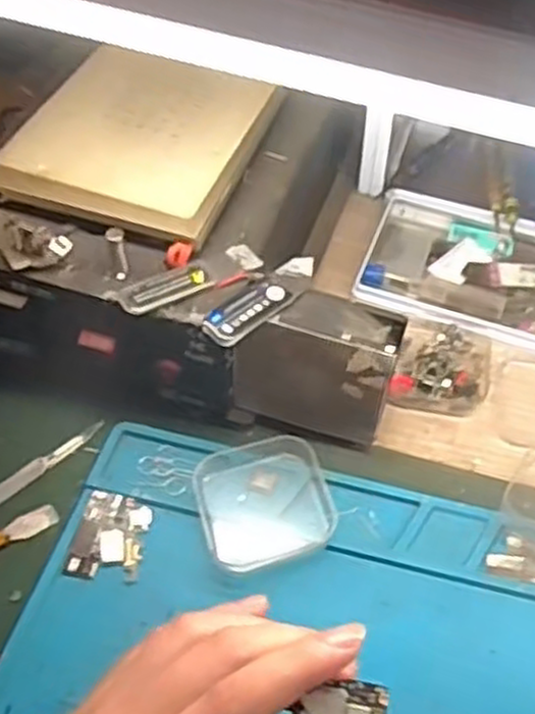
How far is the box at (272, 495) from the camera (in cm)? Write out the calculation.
Edge pixels: (200, 521), (327, 485)
Physical span ≈ 6.6 cm
Span in pixels = √((327 − 200)² + (521 − 485)²) = 132 px
Focal length ≈ 760 px
Depth = focal length × physical span / span in pixels = 760 × 6.6 / 132 = 38.0 cm
